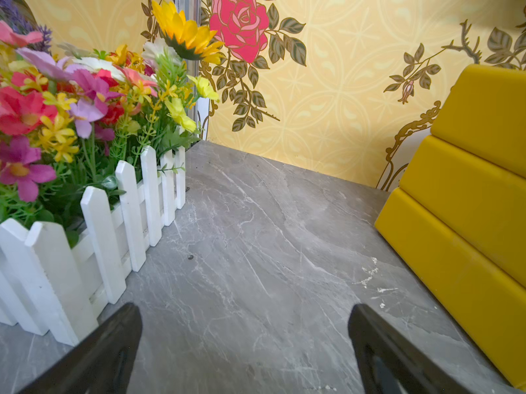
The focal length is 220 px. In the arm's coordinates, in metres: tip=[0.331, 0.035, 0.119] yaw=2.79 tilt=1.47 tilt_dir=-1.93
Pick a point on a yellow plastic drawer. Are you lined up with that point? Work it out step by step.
Yellow plastic drawer: at (497, 315)
Going straight down, the gripper lands: below the image
Gap right in the image ≈ 0.255 m
Gap up in the image ≈ 0.064 m
Image right, in the arm's axes = (cos(yaw), sin(yaw)) = (cos(2.79), sin(2.79)) = (-0.939, 0.344)
Image up, in the arm's axes = (-sin(yaw), cos(yaw)) = (-0.344, -0.939)
Move = gap right × image right + gap up × image up = 0.255 × (-0.939, 0.344) + 0.064 × (-0.344, -0.939) = (-0.261, 0.028) m
Target = tip + move = (0.331, 0.035) + (-0.261, 0.028) = (0.070, 0.063) m
Distance to move = √((-0.261)² + 0.028²) = 0.262 m
Lined up (within 0.02 m)? 0.262 ≥ 0.02, so no
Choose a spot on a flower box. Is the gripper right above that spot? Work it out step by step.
Flower box: at (37, 283)
Going straight down, the gripper lands: below the image
Gap right in the image ≈ -0.121 m
Gap up in the image ≈ 0.032 m
Image right, in the arm's axes = (cos(yaw), sin(yaw)) = (cos(2.79), sin(2.79)) = (-0.939, 0.344)
Image up, in the arm's axes = (-sin(yaw), cos(yaw)) = (-0.344, -0.939)
Move = gap right × image right + gap up × image up = -0.121 × (-0.939, 0.344) + 0.032 × (-0.344, -0.939) = (0.103, -0.072) m
Target = tip + move = (0.331, 0.035) + (0.103, -0.072) = (0.434, -0.037) m
Distance to move = √(0.103² + (-0.072)²) = 0.126 m
Lined up (within 0.02 m)? 0.126 ≥ 0.02, so no
